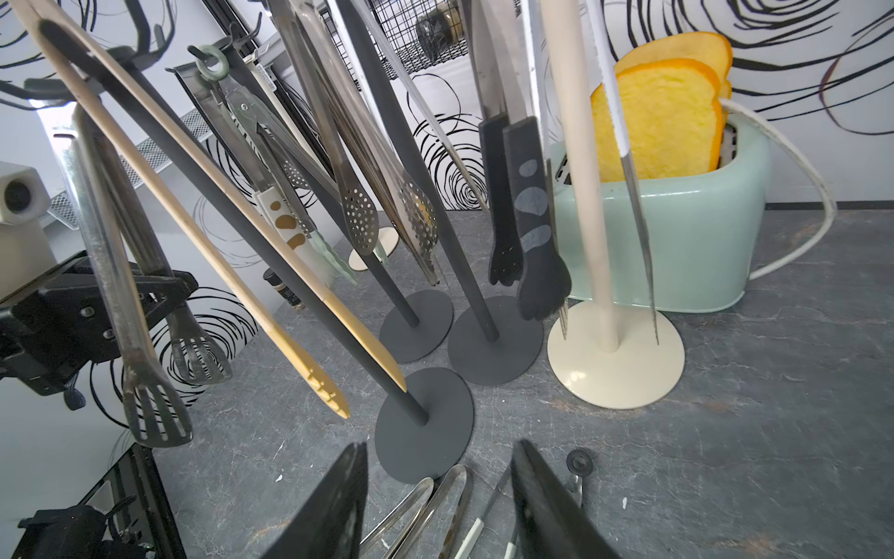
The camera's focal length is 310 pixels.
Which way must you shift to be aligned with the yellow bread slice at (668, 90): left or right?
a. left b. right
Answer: b. right
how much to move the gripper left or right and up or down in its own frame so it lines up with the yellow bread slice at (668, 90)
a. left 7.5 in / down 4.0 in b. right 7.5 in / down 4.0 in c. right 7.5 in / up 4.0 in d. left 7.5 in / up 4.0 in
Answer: c. right 7.5 in / up 4.0 in
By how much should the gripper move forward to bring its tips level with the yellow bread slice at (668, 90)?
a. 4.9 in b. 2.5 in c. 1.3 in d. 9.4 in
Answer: d. 9.4 in
